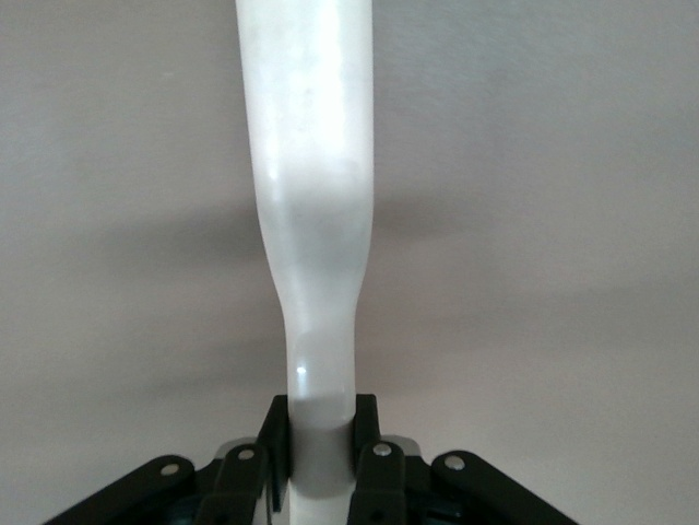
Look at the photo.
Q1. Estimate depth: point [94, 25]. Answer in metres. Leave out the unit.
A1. 0.190

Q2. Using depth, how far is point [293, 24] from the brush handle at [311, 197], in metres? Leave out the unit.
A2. 0.053

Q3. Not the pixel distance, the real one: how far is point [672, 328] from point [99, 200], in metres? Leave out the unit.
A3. 0.304

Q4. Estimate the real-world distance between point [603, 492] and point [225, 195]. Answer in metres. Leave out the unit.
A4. 0.279

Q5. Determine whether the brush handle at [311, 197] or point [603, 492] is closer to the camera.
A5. brush handle at [311, 197]

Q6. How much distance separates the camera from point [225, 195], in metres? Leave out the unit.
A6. 0.210

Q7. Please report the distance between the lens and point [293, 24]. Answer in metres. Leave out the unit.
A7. 0.131

